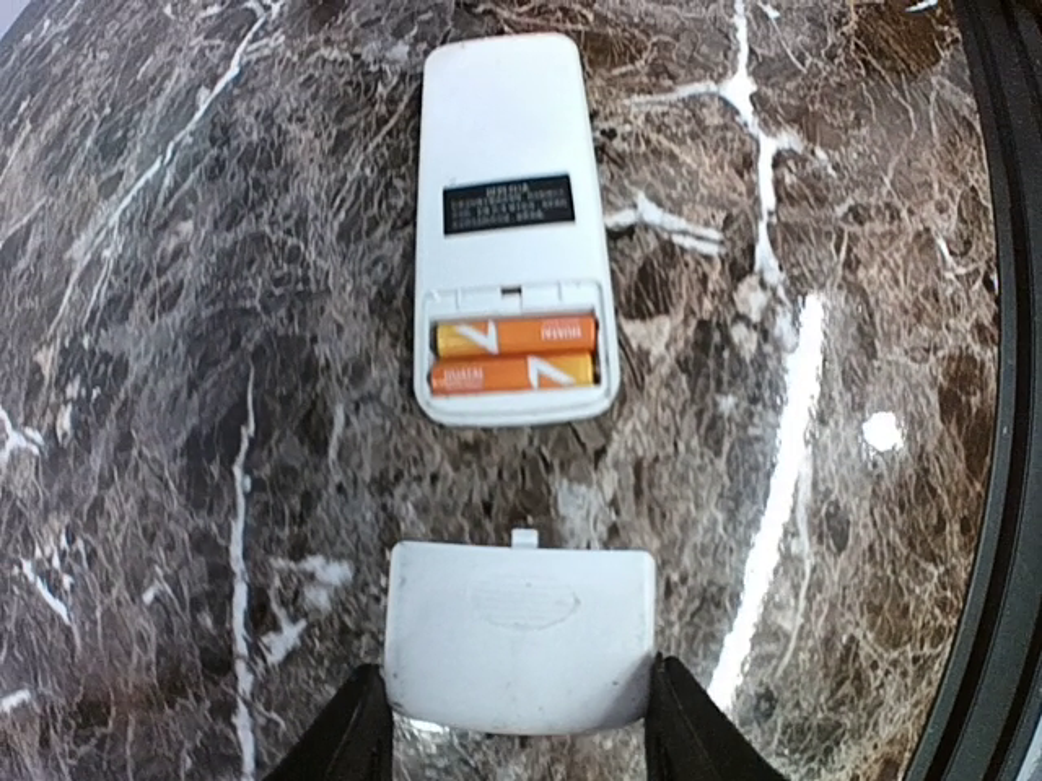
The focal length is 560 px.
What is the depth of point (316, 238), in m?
0.178
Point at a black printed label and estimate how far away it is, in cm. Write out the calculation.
Pixel: (526, 202)
Endpoints: (442, 212), (572, 197)
Apparent size = √((572 − 442)² + (212 − 197)²) = 131 px
Physical size ≈ 3.7 cm
Depth = focal length × physical size / apparent size = 560 × 3.7 / 131 = 15.8 cm
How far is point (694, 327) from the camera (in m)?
0.156
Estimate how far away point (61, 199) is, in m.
0.207
